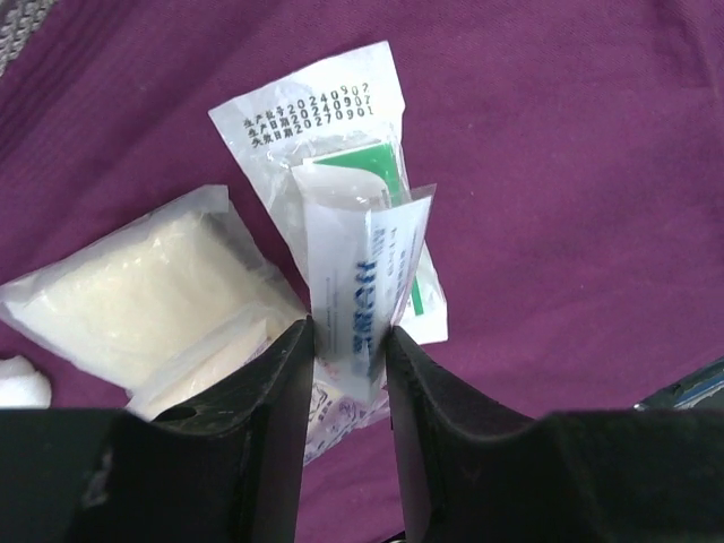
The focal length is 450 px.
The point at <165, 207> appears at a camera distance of 14.7 centimeters.
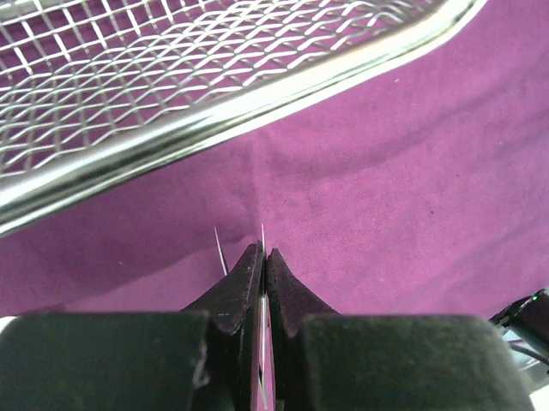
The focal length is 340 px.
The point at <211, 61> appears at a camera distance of 7.4 centimeters.
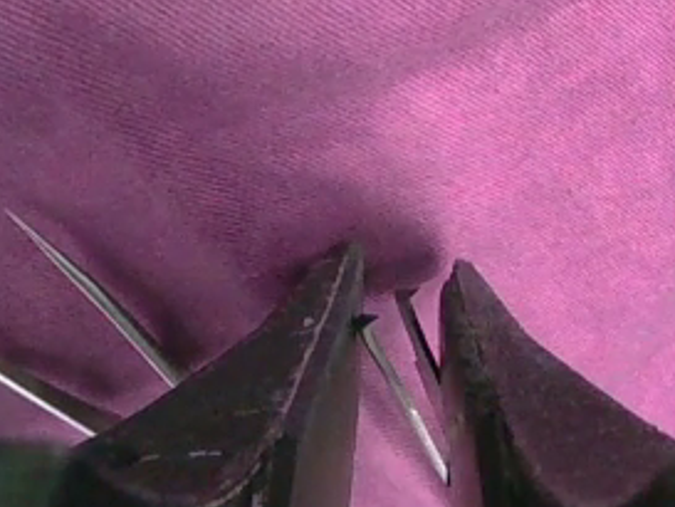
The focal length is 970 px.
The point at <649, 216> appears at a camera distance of 17.0 centimeters.
